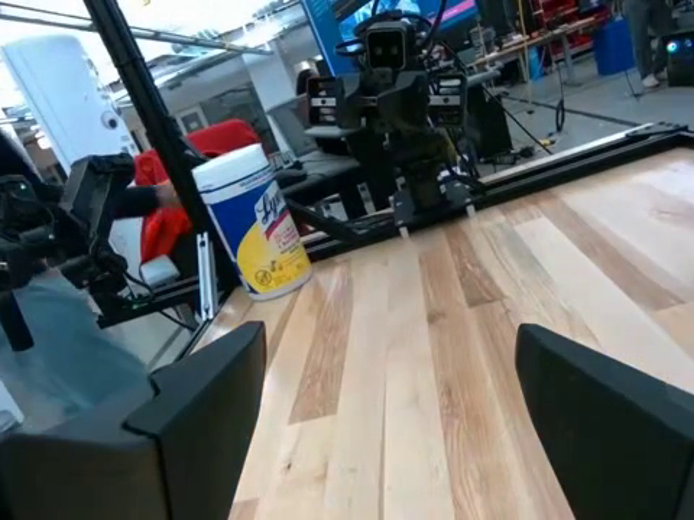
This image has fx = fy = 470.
depth at pixel 104,145 (mm) = 4014
depth gap pixel 573,184 vs pixel 641,256 (mm) = 242
pixel 422,145 depth (from camera) (mm) = 696
